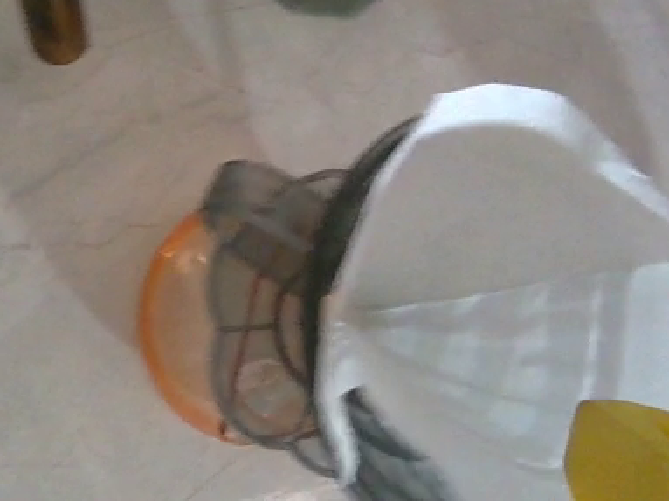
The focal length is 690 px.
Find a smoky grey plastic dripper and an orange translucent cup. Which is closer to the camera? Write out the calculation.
Smoky grey plastic dripper: at (262, 313), depth ≈ 20.5 cm
Orange translucent cup: at (170, 343), depth ≈ 28.7 cm
Compare the depths: 20.5 < 28.7
Closer to the camera: smoky grey plastic dripper
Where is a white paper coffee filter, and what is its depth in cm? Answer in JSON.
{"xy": [519, 316], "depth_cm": 19.3}
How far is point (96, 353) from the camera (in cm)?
27.6
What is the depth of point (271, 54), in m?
0.332
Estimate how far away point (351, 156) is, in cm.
34.2
